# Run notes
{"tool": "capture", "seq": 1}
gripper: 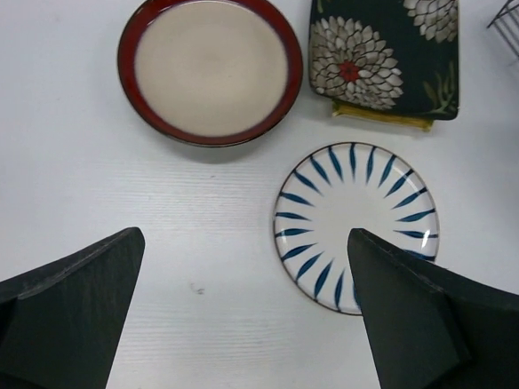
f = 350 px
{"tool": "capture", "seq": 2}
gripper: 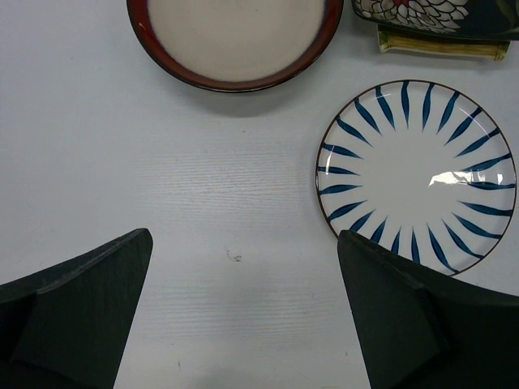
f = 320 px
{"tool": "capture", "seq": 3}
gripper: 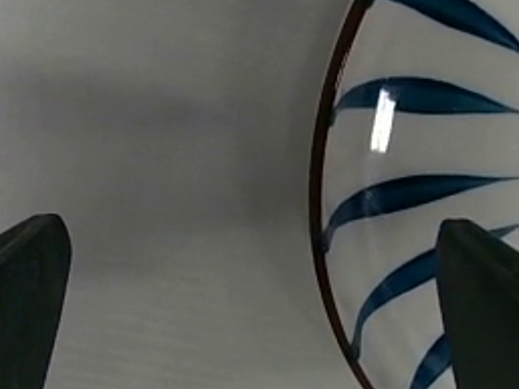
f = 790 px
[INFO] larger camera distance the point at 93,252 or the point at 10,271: point at 93,252
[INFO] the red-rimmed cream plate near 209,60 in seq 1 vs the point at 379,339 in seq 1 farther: red-rimmed cream plate near 209,60 in seq 1
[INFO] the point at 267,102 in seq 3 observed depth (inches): 6
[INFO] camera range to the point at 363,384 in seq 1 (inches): 15
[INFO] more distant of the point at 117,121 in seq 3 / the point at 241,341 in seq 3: point at 241,341 in seq 3
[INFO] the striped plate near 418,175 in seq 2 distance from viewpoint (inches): 13
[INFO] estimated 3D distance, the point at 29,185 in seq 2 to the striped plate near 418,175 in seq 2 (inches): 16
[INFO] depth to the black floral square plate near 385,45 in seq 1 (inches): 17
